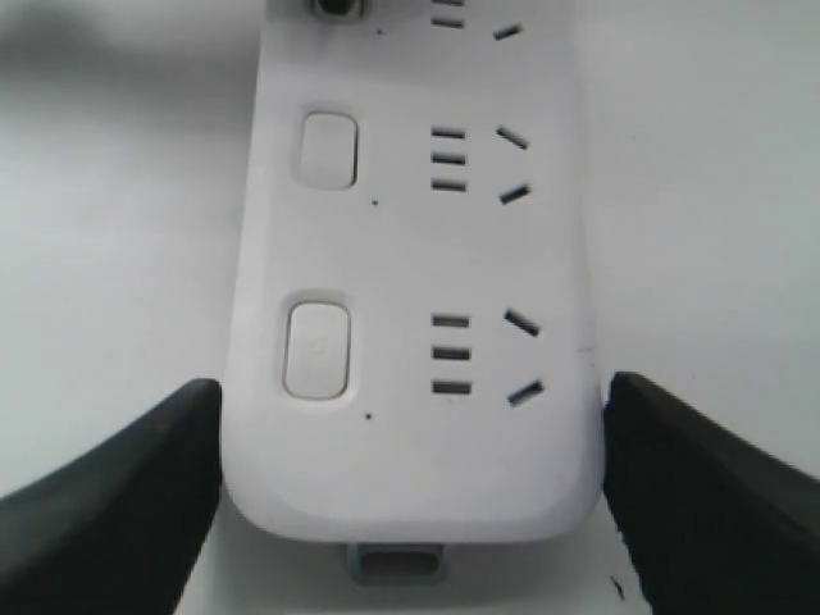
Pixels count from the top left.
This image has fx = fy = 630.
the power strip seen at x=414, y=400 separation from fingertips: 1.1 cm
